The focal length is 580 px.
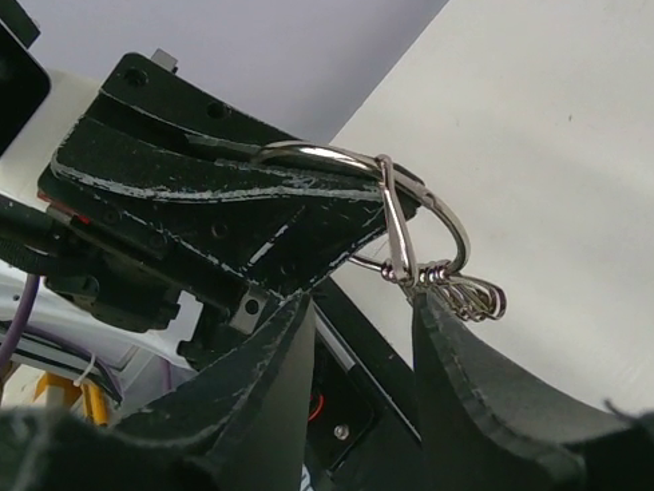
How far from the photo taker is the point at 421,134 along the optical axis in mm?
654

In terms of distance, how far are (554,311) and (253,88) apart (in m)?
0.46

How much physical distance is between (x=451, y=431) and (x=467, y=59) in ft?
2.12

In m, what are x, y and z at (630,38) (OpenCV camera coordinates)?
(0.287, -0.196, 0.521)

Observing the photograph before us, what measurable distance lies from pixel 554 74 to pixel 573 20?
2.72 inches

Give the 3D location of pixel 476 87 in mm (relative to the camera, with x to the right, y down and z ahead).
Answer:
(167, -176, 629)

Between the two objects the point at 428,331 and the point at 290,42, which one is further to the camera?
the point at 290,42

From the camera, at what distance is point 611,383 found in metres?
0.39

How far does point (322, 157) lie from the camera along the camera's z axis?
18.8 cm

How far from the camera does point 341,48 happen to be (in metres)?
0.73

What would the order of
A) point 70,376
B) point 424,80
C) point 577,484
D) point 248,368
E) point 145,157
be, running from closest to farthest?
point 577,484 < point 248,368 < point 145,157 < point 424,80 < point 70,376

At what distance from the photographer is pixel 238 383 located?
8.9 centimetres

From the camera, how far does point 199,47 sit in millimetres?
675

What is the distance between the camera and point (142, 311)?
34.2cm

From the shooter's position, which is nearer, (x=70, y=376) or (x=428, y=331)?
(x=428, y=331)

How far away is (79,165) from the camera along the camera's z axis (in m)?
0.20

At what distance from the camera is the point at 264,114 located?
0.75 meters

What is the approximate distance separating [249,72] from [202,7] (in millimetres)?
93

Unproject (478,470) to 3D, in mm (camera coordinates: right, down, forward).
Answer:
(17, 25, 64)

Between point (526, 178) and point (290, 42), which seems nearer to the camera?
point (526, 178)

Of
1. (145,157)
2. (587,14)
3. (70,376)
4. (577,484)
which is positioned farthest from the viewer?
(70,376)

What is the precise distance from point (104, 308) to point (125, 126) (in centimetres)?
15.7

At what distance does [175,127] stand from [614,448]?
0.653 feet
